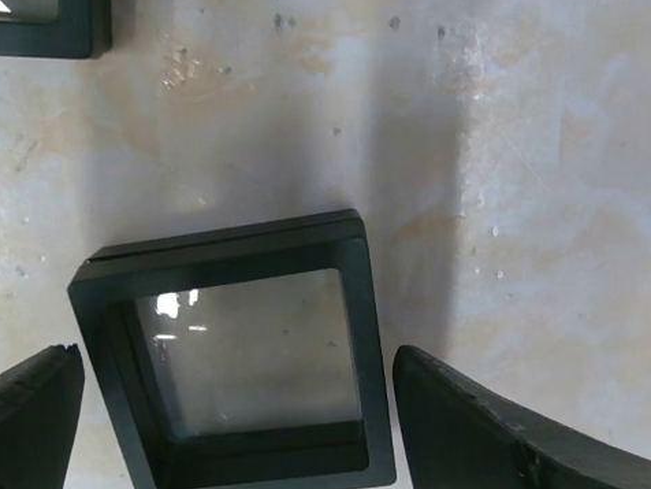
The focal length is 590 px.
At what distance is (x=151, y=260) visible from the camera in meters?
0.14

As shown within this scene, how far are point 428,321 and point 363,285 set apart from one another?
0.03 m

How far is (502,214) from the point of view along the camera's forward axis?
0.15 m

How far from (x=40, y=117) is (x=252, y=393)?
0.301 feet

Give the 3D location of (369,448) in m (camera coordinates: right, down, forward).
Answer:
(0.011, 0.054, 0.156)

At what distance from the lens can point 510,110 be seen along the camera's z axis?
14.0cm

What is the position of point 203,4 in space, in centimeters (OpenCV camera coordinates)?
(-2.7, -5.3, 13.0)

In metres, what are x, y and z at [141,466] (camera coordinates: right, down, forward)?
(-0.050, 0.060, 0.153)

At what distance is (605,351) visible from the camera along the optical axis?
0.16 meters

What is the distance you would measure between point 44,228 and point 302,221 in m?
0.07

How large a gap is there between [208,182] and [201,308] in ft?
0.11

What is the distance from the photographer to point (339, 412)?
0.549 ft

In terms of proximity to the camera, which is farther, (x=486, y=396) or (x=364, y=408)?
(x=364, y=408)

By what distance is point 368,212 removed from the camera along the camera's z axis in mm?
147

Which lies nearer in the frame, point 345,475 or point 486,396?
point 486,396

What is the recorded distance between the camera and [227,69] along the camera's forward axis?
0.14 meters

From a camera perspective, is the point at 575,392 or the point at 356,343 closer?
the point at 356,343

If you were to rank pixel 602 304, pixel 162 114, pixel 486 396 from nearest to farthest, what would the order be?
pixel 486 396, pixel 162 114, pixel 602 304

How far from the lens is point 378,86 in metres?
0.14

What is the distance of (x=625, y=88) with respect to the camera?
0.458 ft

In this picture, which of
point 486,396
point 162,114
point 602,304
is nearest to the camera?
point 486,396
